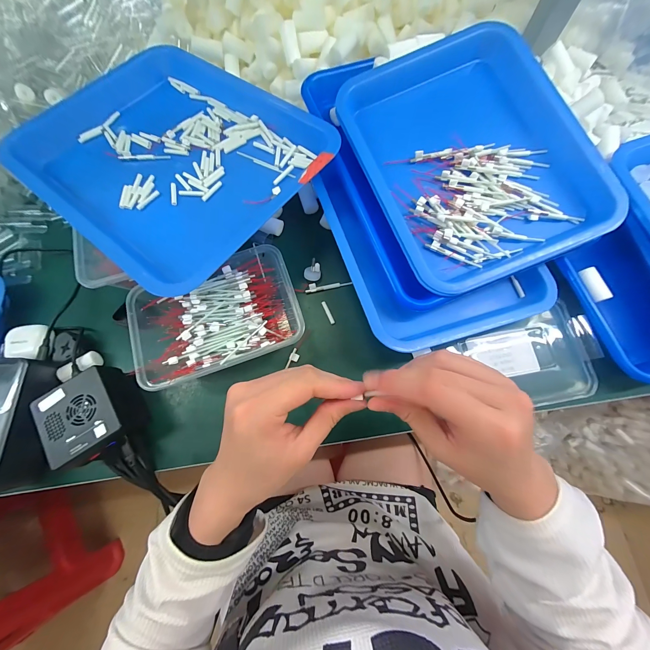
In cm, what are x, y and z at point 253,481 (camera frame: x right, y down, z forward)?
(-4.5, 9.7, 17.0)

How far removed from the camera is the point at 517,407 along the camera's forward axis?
0.498 ft

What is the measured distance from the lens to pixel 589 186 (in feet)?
0.960

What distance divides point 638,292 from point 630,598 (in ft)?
0.985

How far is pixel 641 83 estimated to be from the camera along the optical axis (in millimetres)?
399

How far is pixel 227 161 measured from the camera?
13.12 inches

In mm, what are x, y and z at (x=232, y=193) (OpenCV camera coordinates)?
(-106, -151, 316)

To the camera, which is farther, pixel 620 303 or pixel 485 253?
pixel 620 303

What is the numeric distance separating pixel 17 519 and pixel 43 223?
1.139 m

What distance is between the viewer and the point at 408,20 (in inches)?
14.43

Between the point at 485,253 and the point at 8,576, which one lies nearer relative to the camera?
the point at 485,253

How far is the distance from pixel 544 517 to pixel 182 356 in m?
0.321

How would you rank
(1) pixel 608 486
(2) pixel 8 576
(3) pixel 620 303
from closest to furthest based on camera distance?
1. (3) pixel 620 303
2. (1) pixel 608 486
3. (2) pixel 8 576

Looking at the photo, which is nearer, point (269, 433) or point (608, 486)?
point (269, 433)

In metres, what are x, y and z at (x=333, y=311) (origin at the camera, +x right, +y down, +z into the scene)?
(0.011, -0.017, 0.340)

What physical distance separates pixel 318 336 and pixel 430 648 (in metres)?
0.264

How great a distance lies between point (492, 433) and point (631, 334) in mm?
331

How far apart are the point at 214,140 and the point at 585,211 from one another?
0.437 metres

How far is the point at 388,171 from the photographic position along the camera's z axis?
323 millimetres

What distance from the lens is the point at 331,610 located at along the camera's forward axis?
222 mm

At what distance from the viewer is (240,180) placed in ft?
1.052

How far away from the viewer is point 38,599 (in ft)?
2.331

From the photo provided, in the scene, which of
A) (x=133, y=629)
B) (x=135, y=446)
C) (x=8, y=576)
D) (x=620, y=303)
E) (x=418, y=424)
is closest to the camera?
(x=418, y=424)
